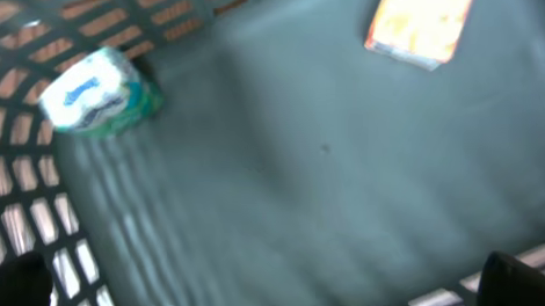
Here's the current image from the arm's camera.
- Would you say the spot at (x=487, y=235) lies more than 14 centimeters from where the camera is? Write 1 for yes and 0 for no.
= 1
- What is the direct line distance between the spot at (x=16, y=73) and the spot at (x=443, y=8) (centimetres)? Digits only.
= 26.8
- whether the spot at (x=149, y=80) is farther from the viewer than the spot at (x=46, y=235)
Write 1 for yes and 0 for no.
= 1
- Along the viewing direction, how far away is the spot at (x=295, y=57) (centimetres)? Digits only.
= 27.7
- Checking: how far is the spot at (x=443, y=8) from my camera right now (centimetres)? Digits only.
= 25.3
